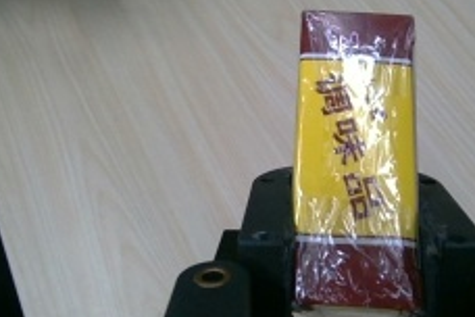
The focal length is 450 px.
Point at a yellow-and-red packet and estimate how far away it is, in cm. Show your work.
Pixel: (355, 186)
Endpoints: (358, 13), (358, 315)
Size in pixels = 315 - 13 = 302 px
Physical size ≈ 6.1 cm
Distance = focal length · physical size / size in pixels = 450 · 6.1 / 302 = 9.1 cm
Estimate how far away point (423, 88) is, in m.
0.329
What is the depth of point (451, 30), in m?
0.351
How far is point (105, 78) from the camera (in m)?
0.350
